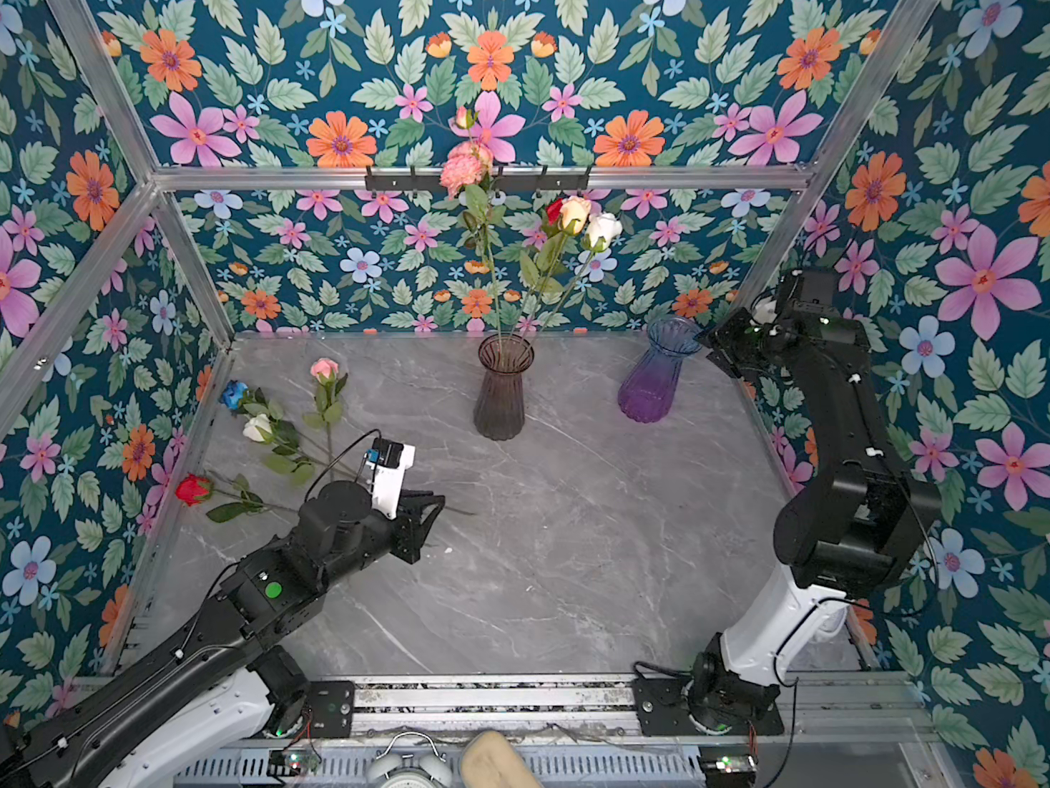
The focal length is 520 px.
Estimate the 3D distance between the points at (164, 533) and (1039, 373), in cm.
130.3
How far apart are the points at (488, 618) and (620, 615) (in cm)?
21.2
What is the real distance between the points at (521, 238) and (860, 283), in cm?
58.3
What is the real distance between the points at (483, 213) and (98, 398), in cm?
68.5
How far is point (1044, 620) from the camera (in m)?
0.604
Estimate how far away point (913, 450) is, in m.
0.779
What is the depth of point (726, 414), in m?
1.086
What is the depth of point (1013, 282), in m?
0.628
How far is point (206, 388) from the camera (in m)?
1.186
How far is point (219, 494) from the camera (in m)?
0.965
